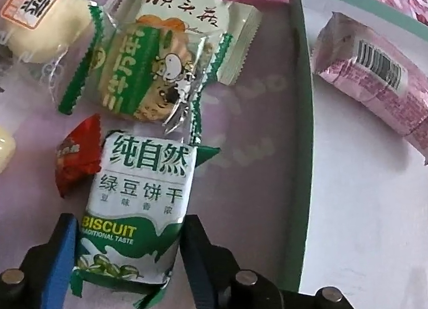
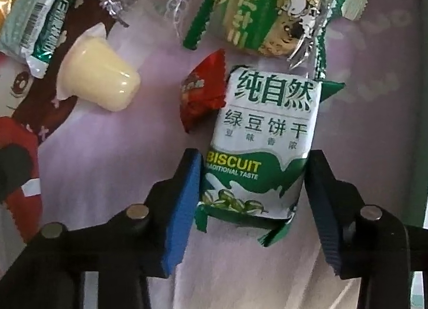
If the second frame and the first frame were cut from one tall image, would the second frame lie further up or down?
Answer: down
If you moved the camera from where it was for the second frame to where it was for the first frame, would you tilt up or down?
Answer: up
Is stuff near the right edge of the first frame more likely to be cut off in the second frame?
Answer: yes
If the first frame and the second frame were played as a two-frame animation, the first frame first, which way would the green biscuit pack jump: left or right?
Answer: right
